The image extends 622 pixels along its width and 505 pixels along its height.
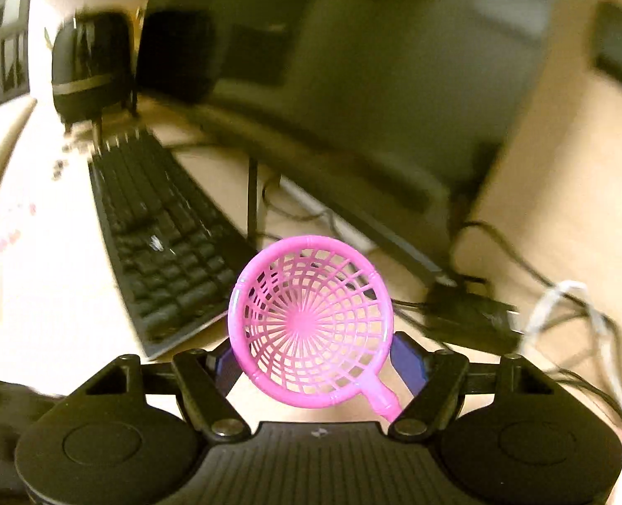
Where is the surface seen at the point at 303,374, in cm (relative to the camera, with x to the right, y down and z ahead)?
(-0.3, 5.0, 12.2)

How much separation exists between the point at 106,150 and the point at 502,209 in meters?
0.48

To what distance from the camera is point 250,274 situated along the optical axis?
0.371 ft

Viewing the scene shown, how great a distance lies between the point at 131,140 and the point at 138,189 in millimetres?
124

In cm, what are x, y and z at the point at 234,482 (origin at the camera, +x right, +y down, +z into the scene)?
(-1.3, 3.8, 4.0)

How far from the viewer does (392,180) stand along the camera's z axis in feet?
0.72

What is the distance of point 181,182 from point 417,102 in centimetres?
22.1

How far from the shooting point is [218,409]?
0.06 metres

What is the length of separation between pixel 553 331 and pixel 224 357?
13.59 inches

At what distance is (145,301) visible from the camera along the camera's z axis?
0.20 meters

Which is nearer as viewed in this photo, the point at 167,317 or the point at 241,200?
the point at 167,317

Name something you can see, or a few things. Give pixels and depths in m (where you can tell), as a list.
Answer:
- power brick [468,315]
- pink plastic strainer [311,320]: 0.129 m
- dark monitor [356,87]

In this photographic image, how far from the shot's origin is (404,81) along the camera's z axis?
188 millimetres

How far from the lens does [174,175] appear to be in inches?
11.36

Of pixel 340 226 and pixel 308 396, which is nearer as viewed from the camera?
pixel 308 396

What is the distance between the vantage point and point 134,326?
194mm

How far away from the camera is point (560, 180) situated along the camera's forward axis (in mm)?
225

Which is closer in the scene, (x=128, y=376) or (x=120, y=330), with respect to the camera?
(x=128, y=376)
